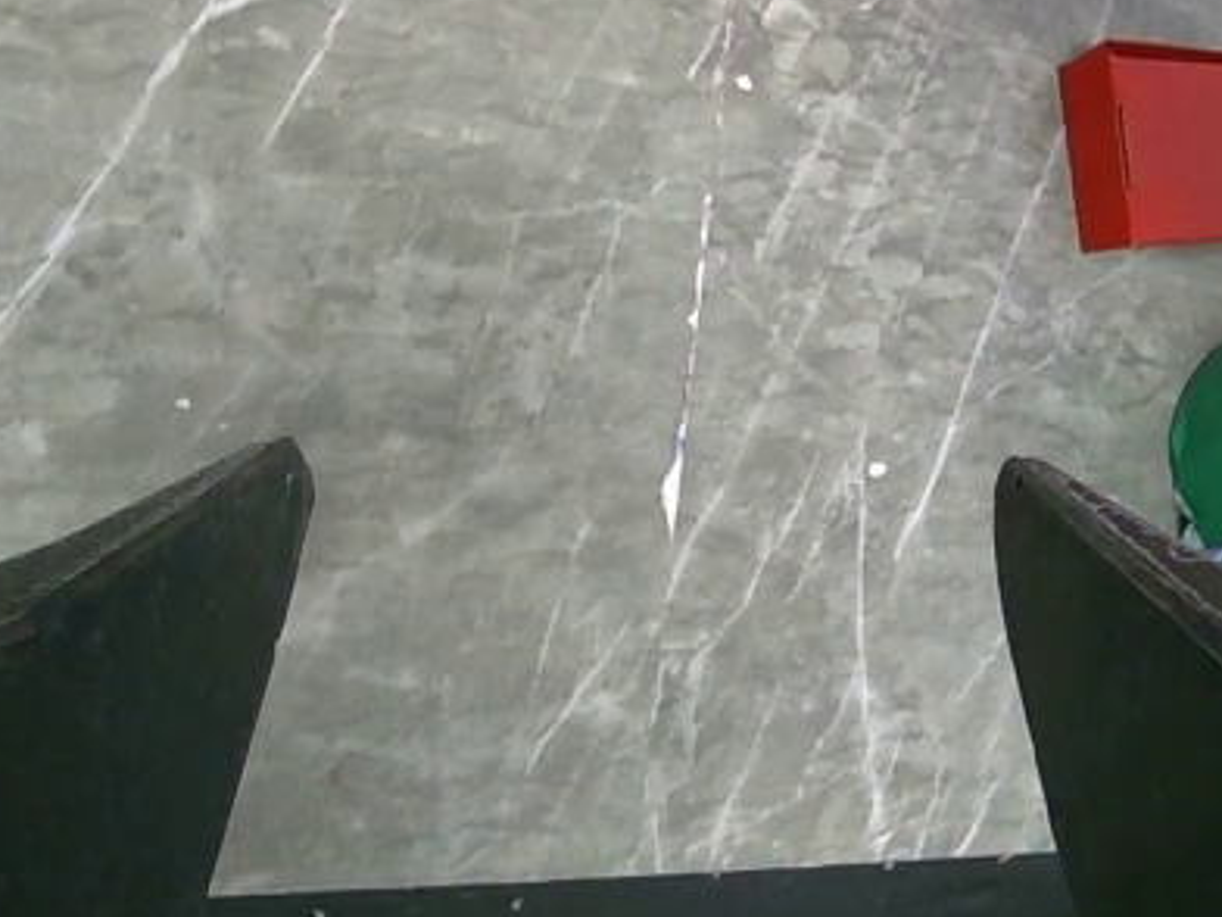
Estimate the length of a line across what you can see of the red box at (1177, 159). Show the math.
Real span: about 8.5 cm
Edge pixels: (1164, 44), (1188, 242)
Span in pixels = sqrt((1188 - 1164)^2 + (242 - 44)^2) = 199 px
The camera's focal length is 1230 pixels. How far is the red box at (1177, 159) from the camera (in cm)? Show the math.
Distance from the camera = focal length * real span / span in pixels = 1230 * 8.5 / 199 = 52.5 cm
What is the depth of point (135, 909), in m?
0.106
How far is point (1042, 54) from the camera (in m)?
0.509
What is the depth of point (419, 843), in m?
0.326
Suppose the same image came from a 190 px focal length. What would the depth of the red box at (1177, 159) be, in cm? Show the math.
Distance from the camera = focal length * real span / span in pixels = 190 * 8.5 / 199 = 8.1 cm
